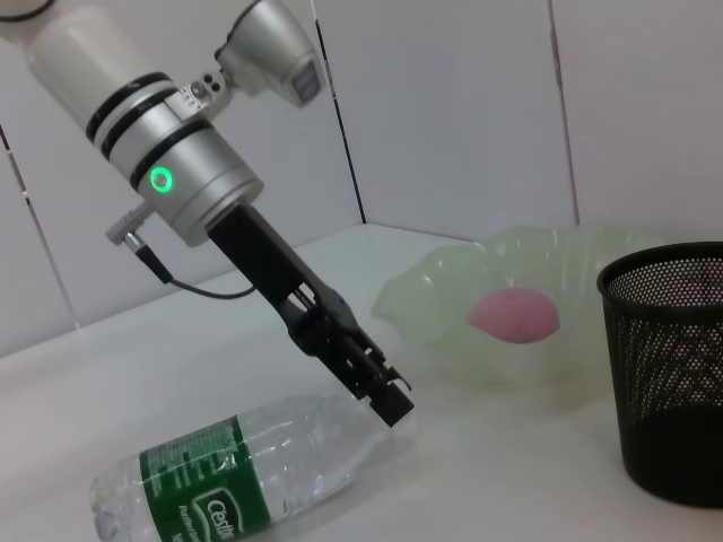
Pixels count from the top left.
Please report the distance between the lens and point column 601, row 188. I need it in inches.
23.6 in
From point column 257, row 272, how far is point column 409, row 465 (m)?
0.149 m
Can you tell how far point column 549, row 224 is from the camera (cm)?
67.1 cm
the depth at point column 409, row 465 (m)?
0.405 m
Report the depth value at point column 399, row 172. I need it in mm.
867 mm
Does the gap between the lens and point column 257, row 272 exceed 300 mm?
yes
